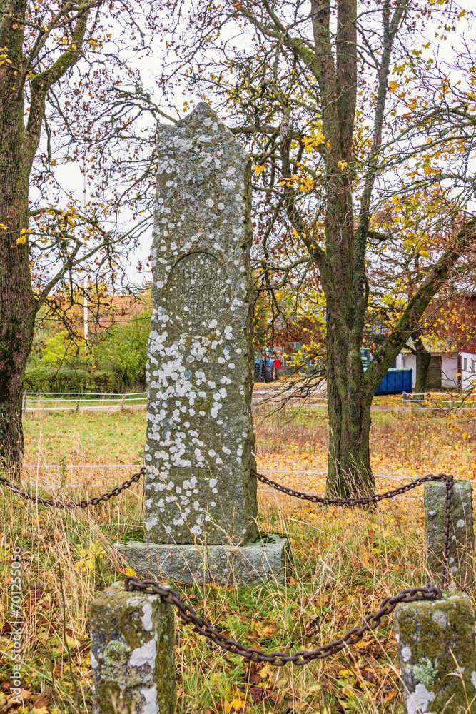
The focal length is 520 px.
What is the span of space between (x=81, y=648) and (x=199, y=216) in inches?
117

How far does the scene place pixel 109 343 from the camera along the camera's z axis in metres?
25.6

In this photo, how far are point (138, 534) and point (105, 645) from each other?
2447 millimetres

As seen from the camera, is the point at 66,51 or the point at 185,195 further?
the point at 66,51

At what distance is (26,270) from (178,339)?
3.91 metres

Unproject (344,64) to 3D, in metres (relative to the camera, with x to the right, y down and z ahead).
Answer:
(1.43, -3.94, 6.98)

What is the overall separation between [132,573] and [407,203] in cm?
482

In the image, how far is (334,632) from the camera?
291 centimetres

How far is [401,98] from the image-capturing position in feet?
17.7

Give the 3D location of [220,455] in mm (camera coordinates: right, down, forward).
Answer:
(-132, 731, 3830)

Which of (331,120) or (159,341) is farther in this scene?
(331,120)

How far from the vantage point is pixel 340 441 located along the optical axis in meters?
6.77

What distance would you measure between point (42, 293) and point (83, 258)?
0.77 meters

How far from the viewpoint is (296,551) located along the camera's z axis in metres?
4.23

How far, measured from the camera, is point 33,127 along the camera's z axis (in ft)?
24.6

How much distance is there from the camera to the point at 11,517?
437 centimetres

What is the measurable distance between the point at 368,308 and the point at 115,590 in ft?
26.3

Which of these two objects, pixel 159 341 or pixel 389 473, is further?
pixel 389 473

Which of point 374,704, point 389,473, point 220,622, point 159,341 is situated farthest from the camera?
point 389,473

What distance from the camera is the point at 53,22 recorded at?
702 centimetres

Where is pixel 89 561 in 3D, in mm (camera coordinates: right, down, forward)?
(-1028, 1416, 3586)

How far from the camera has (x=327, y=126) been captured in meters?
6.58

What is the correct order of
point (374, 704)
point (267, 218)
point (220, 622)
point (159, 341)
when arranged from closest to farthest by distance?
point (374, 704) < point (220, 622) < point (159, 341) < point (267, 218)
